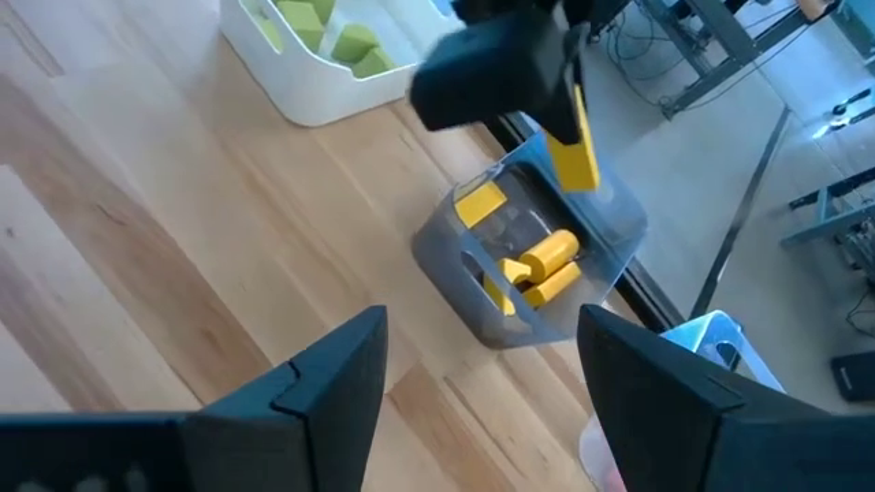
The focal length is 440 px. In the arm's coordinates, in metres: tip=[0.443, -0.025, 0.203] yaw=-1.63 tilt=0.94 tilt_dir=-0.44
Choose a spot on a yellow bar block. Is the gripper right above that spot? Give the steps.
Yellow bar block: at (544, 291)
Going straight down, the gripper lands at: (309, 418)
Error right in the picture ≈ 0.178 m
Error up in the picture ≈ 0.111 m
Picture right, in the arm's axes = (cos(yaw), sin(yaw)) = (cos(-1.63), sin(-1.63)) = (-0.059, -0.998)
Picture up, in the arm's axes = (-sin(yaw), cos(yaw)) = (0.998, -0.059)
Move = error right × picture right + error up × picture up = 0.178 × (-0.059, -0.998) + 0.111 × (0.998, -0.059) = (0.100, -0.184) m
Goal = tip + move = (0.443, -0.025) + (0.100, -0.184) = (0.543, -0.209) m
Distance to move = √(0.100² + (-0.184)²) = 0.209 m
Lined up (within 0.02 m)? 0.209 ≥ 0.02, so no
